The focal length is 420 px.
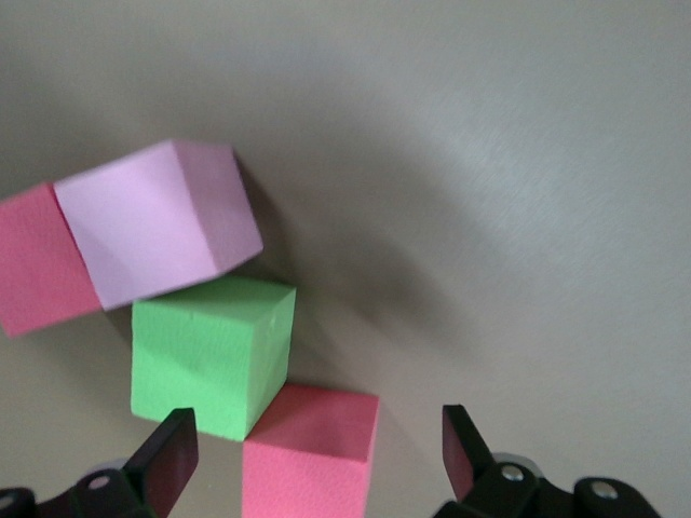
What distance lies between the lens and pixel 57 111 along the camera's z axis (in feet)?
0.772

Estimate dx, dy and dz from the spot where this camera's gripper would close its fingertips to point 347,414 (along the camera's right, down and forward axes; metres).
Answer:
(0.010, 0.022, 0.058)

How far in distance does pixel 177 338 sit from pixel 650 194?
0.759 feet

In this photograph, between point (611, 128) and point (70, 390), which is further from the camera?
point (70, 390)

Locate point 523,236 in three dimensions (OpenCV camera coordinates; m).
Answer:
(0.088, -0.012, 0.211)

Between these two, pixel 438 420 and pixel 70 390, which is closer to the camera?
pixel 438 420

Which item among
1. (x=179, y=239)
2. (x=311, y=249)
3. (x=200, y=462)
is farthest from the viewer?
(x=200, y=462)

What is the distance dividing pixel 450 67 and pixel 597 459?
0.224 m

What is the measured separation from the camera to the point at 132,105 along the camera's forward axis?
0.747 feet

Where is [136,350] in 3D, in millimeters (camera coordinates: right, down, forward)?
(-98, 42, 193)

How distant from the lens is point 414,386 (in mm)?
238

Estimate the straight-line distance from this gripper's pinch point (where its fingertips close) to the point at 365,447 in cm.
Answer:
4.9

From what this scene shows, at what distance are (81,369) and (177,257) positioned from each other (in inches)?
6.08

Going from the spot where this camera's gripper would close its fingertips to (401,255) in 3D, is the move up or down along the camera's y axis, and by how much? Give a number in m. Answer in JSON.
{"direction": "up", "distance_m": 0.063}

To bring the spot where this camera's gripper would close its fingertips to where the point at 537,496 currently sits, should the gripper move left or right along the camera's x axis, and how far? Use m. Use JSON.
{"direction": "right", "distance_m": 0.055}

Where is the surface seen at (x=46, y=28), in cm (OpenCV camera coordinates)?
(-16.4, -12.6, 22.6)

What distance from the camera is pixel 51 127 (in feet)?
0.782

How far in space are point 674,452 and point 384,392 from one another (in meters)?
0.157

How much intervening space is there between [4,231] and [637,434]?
0.337 metres

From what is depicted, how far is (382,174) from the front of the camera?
215mm

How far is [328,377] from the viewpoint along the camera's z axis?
24.6cm

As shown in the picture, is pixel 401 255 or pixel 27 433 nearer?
pixel 401 255

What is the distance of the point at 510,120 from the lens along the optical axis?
20.0cm

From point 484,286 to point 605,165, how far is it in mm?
81

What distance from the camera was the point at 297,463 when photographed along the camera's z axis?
0.193 m

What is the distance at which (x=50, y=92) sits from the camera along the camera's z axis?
23.4 centimetres

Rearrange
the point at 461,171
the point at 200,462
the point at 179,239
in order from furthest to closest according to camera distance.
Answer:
the point at 200,462
the point at 461,171
the point at 179,239
